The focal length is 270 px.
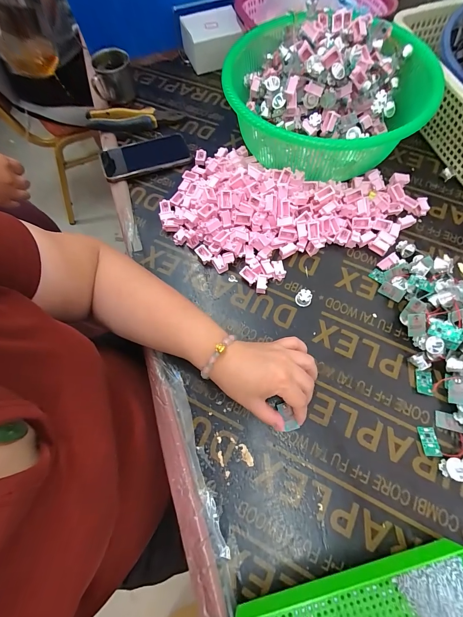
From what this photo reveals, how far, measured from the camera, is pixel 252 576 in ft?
0.983

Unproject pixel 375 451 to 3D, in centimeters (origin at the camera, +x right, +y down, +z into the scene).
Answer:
(17.7, 17.6, 33.9)

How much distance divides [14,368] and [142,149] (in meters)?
0.538

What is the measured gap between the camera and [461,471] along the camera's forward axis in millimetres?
313

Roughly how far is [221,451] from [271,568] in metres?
0.128

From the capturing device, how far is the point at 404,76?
465 millimetres

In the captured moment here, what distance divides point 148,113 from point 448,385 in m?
0.692

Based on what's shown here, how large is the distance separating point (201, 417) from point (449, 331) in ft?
1.100

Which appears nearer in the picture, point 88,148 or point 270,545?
point 270,545

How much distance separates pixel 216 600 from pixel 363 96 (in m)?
0.707

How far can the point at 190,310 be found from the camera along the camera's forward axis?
0.355m

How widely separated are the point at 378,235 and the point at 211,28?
1.850ft

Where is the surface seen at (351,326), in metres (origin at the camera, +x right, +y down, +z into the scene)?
(0.175, 0.027, 0.401)

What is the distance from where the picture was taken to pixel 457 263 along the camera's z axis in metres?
0.433

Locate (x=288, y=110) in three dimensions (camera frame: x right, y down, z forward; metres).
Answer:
(0.091, -0.316, 0.439)

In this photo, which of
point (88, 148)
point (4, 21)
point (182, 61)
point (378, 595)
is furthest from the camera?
point (88, 148)

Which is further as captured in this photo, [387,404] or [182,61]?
[182,61]

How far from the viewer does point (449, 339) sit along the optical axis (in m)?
0.346

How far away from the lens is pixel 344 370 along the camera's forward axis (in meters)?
0.379

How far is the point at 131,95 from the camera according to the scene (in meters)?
0.567

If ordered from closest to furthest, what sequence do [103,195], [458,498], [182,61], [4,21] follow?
[458,498] → [4,21] → [182,61] → [103,195]

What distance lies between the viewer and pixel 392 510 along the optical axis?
31.8cm

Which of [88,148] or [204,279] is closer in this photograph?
[204,279]
